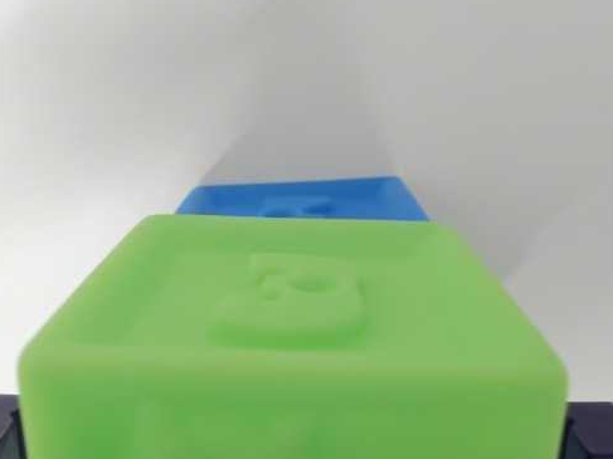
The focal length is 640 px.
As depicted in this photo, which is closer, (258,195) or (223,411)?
(223,411)

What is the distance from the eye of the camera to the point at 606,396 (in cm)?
18.0

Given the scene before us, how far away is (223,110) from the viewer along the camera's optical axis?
0.16m

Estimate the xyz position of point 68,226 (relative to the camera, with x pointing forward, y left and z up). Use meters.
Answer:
(0.166, 0.062, 0.001)

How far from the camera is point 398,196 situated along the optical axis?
148mm

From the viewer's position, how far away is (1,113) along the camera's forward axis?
0.16 m

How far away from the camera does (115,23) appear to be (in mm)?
153

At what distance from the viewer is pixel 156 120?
0.521 ft

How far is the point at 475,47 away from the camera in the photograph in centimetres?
15.5

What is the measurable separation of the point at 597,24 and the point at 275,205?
8.8cm

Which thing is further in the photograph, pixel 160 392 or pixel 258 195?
pixel 258 195

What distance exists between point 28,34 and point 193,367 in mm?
120

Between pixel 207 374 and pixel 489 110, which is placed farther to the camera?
pixel 489 110

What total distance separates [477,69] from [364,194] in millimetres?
41

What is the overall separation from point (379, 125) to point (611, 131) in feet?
0.19

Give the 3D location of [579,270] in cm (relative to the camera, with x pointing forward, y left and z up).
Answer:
(17.0, -7.3, -1.1)

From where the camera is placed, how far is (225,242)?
0.10 meters

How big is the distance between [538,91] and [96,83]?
108mm

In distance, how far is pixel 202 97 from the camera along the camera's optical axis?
0.16 m

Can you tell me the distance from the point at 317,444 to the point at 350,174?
0.10m

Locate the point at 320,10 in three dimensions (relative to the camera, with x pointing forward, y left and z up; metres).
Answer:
(0.152, -0.003, 0.052)
